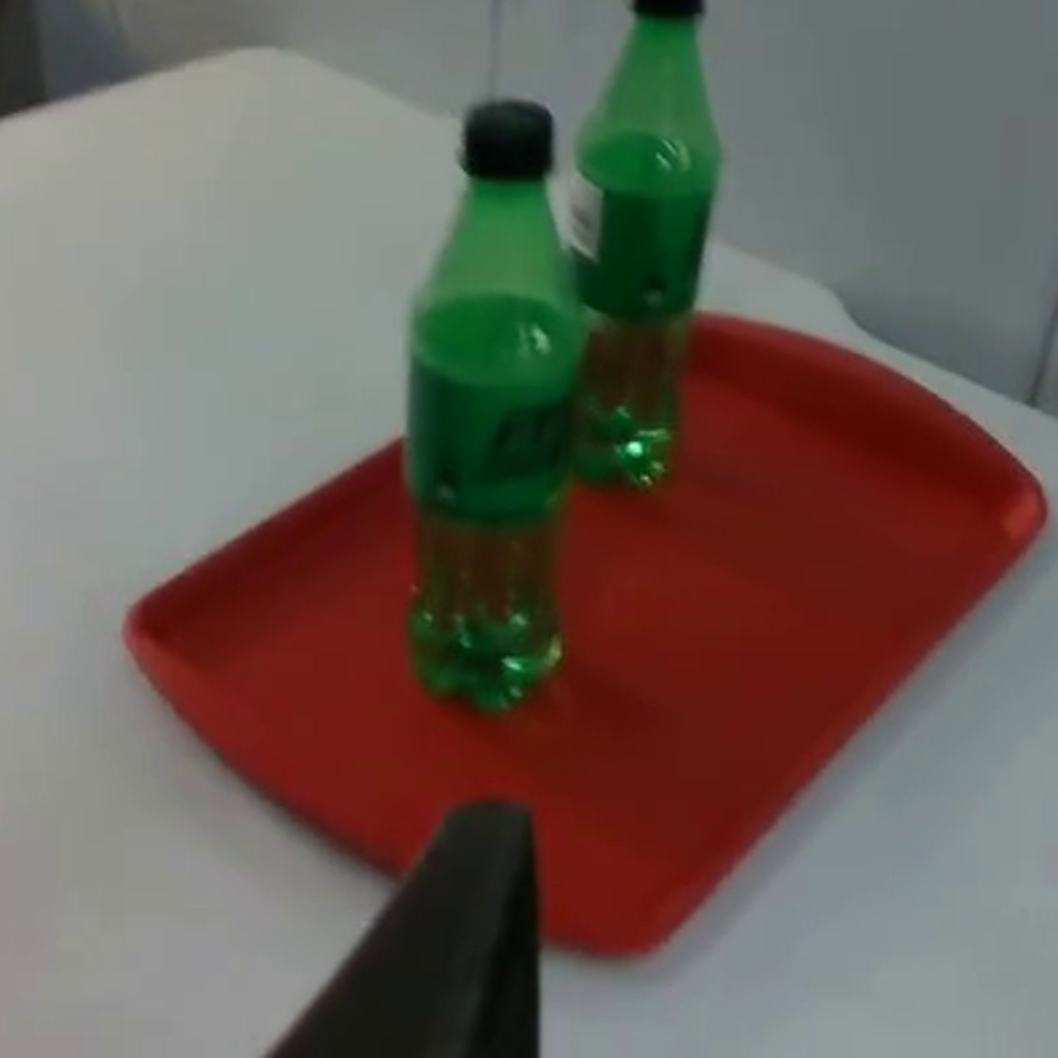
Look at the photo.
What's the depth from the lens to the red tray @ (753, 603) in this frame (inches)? About 27.4 in.
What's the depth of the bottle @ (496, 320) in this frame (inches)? About 20.7 in.
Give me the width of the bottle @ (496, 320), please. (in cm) About 5.5 cm.
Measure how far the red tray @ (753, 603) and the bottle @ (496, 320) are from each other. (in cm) About 22.3 cm.
